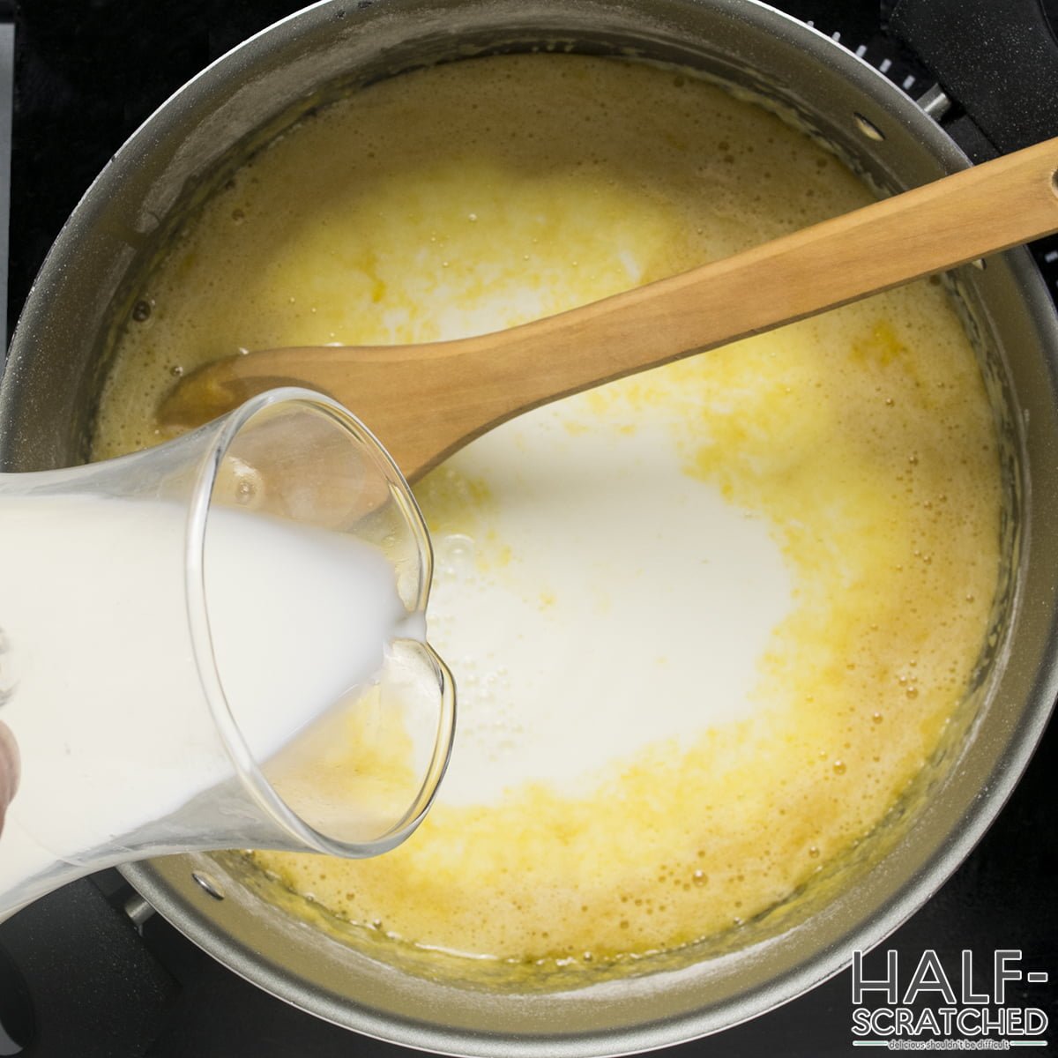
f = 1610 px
Say whether the melted butter in pan is located less than 170 mm from the camera that shot this.
[a] No [b] Yes
=> a
Say whether the surface at column 283, row 760 is located less than 200 mm from the camera that shot this.
[a] No [b] Yes
=> a
Say whether the surface at column 437, row 503 is located less than 300 mm from the camera that shot this.
[a] No [b] Yes
=> a
Say whether the surface at column 450, row 506 is located less than 570 mm from the camera that shot this.
[a] No [b] Yes
=> b
Say whether the surface at column 877, row 93 is located less than 620 mm from the camera that shot this.
[a] No [b] Yes
=> b
